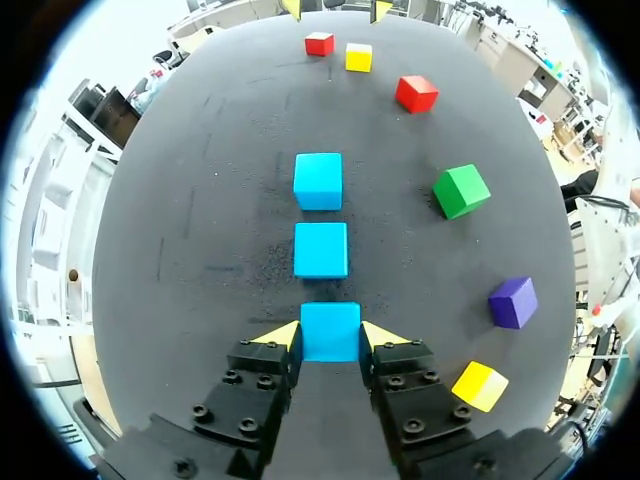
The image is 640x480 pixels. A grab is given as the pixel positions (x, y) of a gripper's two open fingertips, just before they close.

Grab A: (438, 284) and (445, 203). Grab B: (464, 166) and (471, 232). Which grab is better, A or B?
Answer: B

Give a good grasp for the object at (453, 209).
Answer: [[440, 165], [471, 229]]

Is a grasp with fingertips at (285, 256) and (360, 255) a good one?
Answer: Yes

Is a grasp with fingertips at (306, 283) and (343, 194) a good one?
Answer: No

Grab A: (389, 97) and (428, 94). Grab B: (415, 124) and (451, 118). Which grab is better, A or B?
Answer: A

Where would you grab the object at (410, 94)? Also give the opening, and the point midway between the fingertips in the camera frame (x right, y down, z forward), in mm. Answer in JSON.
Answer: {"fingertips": [[381, 84], [447, 107]], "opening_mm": 78, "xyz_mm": [94, -165, 174]}

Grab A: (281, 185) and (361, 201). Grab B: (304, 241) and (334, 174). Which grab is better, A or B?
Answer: A

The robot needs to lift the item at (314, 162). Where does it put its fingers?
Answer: [[286, 189], [356, 188]]

